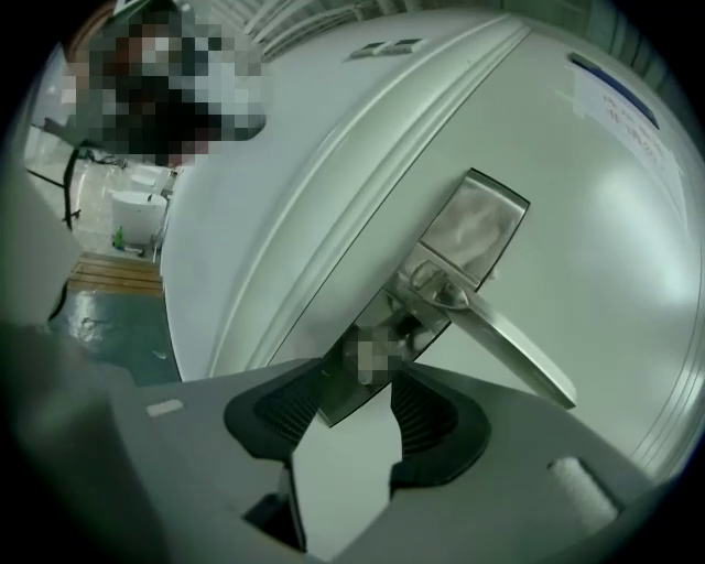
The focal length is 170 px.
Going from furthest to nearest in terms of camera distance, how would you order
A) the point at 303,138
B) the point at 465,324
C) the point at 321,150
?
1. the point at 303,138
2. the point at 321,150
3. the point at 465,324

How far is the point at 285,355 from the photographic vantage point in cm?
20.9

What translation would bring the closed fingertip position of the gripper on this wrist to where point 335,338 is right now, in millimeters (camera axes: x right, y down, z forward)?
(-14, 11, 69)

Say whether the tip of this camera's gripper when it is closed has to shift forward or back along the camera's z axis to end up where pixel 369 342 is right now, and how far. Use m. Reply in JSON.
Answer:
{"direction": "forward", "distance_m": 0.049}

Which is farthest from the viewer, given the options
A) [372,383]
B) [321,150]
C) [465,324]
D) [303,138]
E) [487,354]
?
[303,138]

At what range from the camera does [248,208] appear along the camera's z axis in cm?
29.1

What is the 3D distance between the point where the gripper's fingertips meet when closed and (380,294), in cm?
7.0

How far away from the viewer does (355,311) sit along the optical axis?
17.0 centimetres

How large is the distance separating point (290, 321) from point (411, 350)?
15.1 centimetres

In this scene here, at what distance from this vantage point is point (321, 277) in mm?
190

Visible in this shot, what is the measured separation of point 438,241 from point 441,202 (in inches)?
1.74

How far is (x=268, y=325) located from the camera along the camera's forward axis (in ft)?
0.716

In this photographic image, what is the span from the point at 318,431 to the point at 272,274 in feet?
0.747

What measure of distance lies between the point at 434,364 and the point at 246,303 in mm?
262

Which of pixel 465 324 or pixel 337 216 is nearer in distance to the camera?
pixel 465 324

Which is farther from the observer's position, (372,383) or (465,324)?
(372,383)

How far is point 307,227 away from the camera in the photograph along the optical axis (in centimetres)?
19.1

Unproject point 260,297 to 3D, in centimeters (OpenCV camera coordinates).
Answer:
(-13.4, 2.5, 21.8)

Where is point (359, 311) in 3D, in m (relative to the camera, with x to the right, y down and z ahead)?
(0.005, 0.031, 0.168)

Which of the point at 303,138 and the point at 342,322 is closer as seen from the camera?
the point at 342,322

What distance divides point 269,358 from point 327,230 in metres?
0.208

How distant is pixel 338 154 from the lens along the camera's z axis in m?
0.176

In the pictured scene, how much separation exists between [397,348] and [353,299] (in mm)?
66

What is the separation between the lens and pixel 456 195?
0.131 metres

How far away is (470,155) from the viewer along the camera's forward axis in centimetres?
12.9

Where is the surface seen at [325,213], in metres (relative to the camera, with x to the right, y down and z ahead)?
(-0.034, -0.079, 0.185)

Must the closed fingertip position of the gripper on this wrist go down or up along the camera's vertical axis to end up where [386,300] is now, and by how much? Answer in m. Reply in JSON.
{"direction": "up", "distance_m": 0.035}
